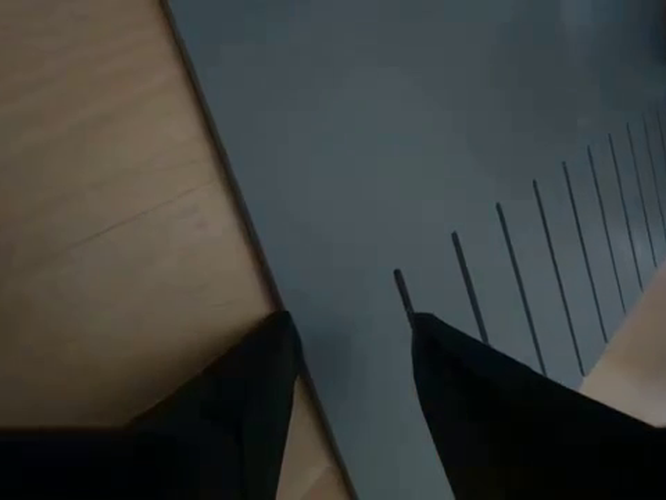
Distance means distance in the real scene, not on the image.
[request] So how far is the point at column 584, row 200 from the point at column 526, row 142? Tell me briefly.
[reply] Close to 5.3 centimetres.
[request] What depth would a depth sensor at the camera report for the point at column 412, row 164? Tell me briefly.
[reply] Close to 13.2 centimetres.
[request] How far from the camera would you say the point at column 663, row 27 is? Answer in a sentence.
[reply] It's about 30.5 centimetres away.
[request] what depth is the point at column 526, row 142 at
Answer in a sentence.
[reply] The camera is 17.7 centimetres from the point at column 526, row 142.
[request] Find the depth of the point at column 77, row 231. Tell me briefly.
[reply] Roughly 7.3 centimetres from the viewpoint.
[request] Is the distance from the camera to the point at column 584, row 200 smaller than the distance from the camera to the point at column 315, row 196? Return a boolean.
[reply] False
